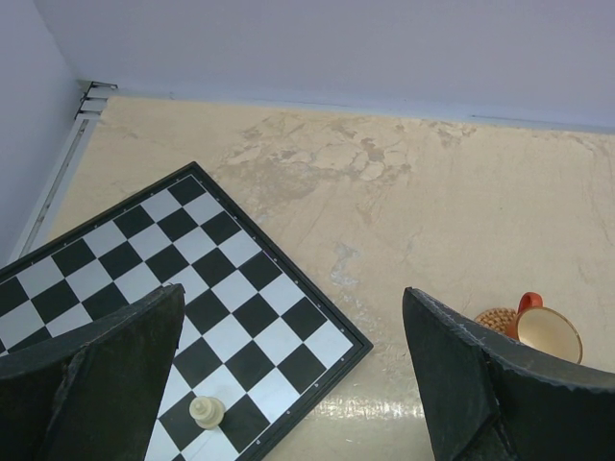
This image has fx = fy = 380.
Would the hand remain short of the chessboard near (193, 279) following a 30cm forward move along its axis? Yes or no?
No.
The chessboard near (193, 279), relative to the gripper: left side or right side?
left
